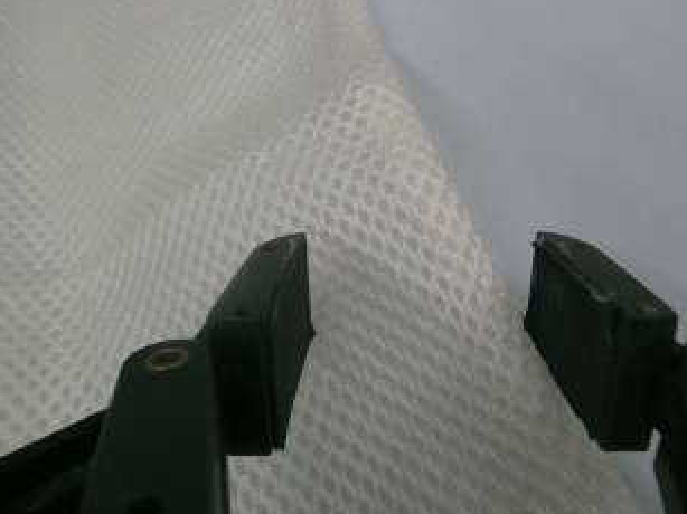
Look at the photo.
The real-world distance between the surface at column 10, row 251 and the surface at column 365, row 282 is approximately 113 mm.
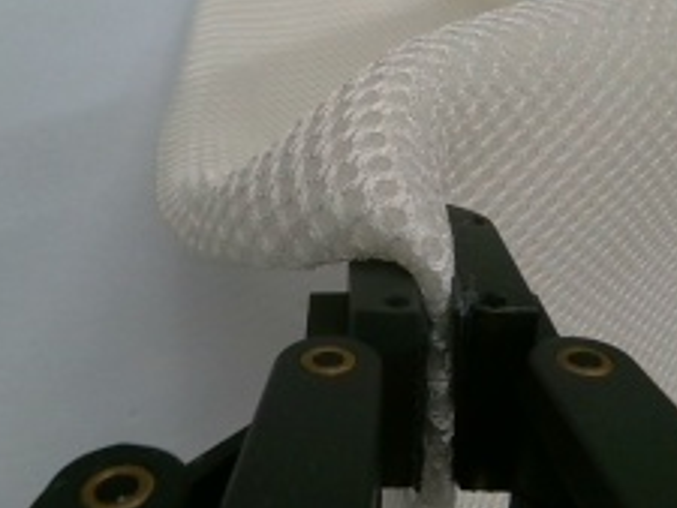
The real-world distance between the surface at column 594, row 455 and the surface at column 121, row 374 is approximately 135 mm.
